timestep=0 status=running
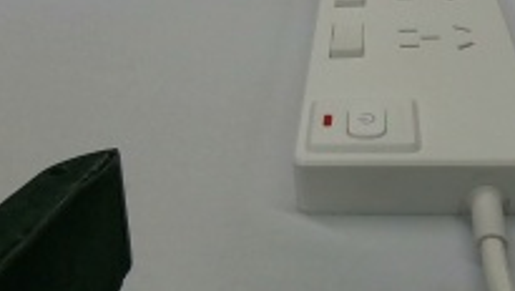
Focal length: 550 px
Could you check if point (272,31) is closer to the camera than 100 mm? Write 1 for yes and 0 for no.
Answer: 0
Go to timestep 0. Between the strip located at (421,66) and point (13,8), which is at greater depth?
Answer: point (13,8)
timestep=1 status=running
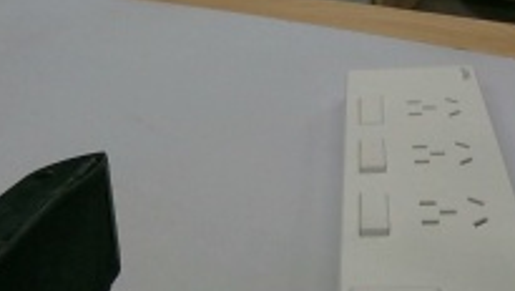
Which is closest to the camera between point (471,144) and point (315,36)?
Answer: point (471,144)
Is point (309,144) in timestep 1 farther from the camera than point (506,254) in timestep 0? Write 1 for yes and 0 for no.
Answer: 1
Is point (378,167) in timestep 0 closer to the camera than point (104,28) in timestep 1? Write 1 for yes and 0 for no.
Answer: 1
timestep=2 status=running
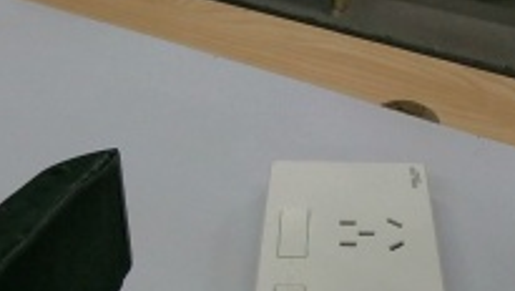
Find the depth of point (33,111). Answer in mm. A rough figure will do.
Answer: 389
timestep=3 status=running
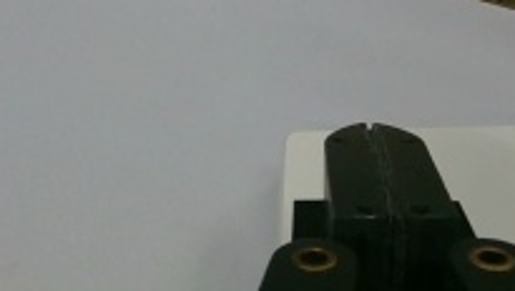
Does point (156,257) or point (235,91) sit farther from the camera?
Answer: point (235,91)
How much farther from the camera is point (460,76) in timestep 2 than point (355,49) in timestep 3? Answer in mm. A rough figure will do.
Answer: 216
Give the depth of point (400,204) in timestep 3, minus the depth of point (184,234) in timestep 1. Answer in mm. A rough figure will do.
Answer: -225
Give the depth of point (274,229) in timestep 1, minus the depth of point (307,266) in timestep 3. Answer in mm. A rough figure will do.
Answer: 225
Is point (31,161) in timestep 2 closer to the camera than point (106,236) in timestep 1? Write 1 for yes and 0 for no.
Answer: 0
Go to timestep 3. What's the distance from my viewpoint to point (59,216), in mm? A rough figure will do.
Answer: 181
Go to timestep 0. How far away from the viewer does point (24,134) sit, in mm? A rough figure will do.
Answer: 256
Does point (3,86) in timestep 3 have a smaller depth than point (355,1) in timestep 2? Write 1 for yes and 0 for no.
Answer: 1
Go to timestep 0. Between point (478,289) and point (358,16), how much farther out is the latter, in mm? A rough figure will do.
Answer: 88
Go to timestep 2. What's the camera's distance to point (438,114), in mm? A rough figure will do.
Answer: 385
